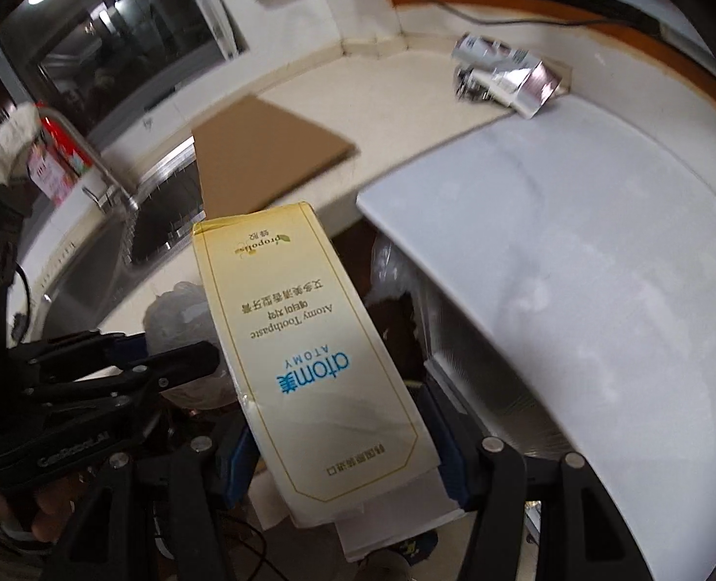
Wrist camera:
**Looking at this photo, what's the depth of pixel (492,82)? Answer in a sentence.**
In camera coordinates, pixel (492,82) has a depth of 24.9 cm.

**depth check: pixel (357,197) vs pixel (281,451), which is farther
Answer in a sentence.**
Between pixel (357,197) and pixel (281,451), the greater distance from the camera belongs to pixel (357,197).

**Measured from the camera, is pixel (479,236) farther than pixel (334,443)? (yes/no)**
Yes.

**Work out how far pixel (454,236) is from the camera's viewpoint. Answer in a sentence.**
By my estimate, pixel (454,236) is 19.2 cm from the camera.

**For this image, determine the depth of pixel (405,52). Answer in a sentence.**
Relative to the camera, pixel (405,52) sits at a depth of 49.2 cm.

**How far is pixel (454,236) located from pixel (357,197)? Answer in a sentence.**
The distance separating pixel (454,236) and pixel (357,197) is roughly 9.2 cm.

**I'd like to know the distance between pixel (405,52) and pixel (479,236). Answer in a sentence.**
From pixel (405,52) to pixel (479,236) it is 57.5 cm.

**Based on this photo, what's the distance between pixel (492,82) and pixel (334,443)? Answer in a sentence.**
As the crow flies, pixel (492,82) to pixel (334,443) is 36.4 cm.

